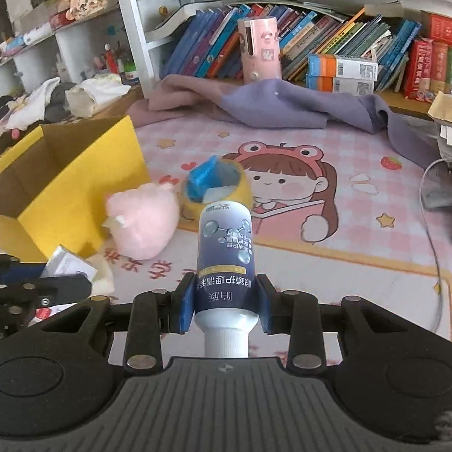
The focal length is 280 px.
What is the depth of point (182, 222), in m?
0.356
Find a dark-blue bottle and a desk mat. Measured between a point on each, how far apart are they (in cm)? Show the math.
Dark-blue bottle: at (225, 260), depth ≈ 13.1 cm
Desk mat: at (365, 249), depth ≈ 28.7 cm
Difference in the image plane ≈ 16.0 cm
Depth difference = 28.7 - 13.1 = 15.6 cm
Distance = sqrt(difference in the image plane^2 + depth difference^2) = sqrt(16.0^2 + 15.6^2) = 22.3 cm
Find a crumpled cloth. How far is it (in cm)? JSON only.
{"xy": [271, 106], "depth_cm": 47.6}
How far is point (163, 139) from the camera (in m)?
0.532
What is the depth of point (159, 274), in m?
0.303
